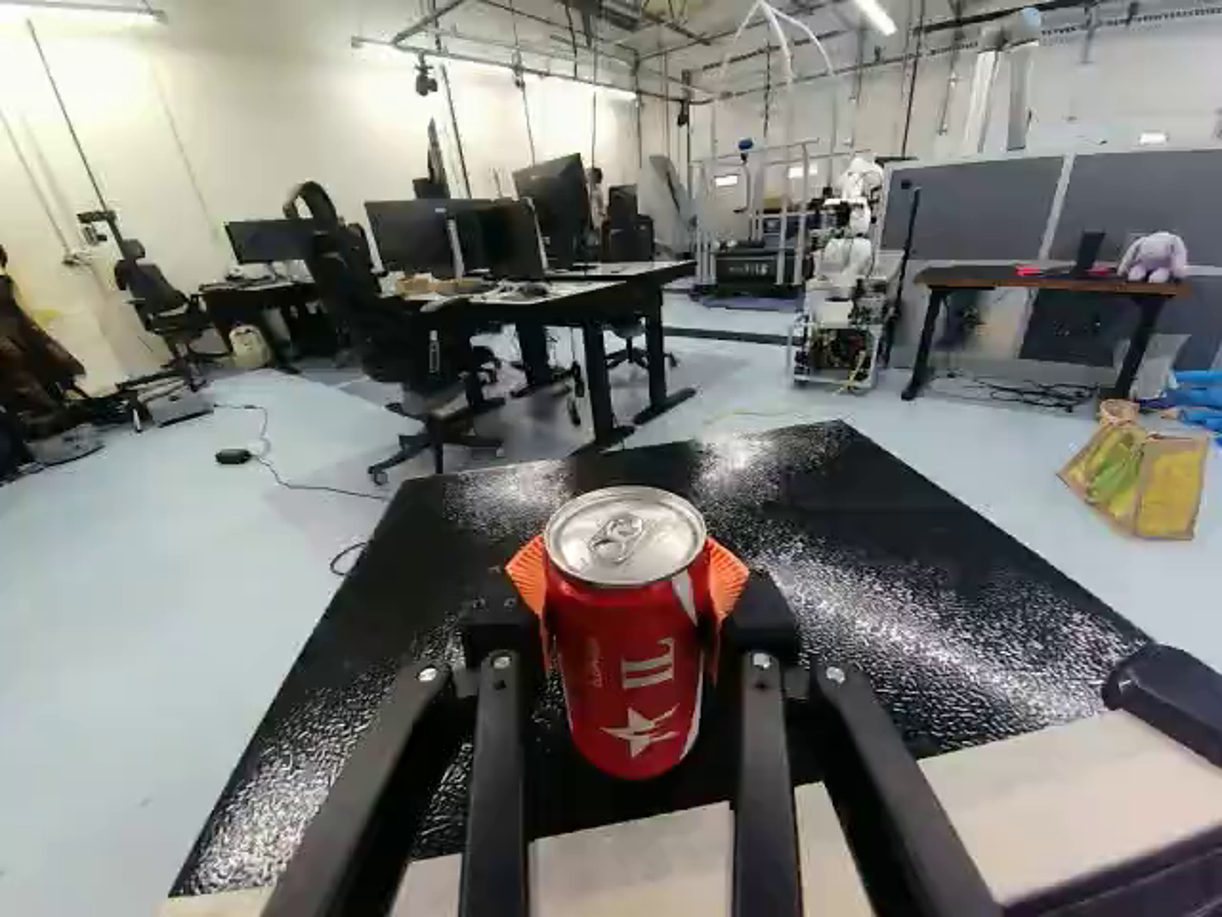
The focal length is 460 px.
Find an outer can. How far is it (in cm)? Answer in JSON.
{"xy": [631, 602], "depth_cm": 14.0}
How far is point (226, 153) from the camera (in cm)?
415.1
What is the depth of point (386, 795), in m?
0.094
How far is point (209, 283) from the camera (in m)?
4.481
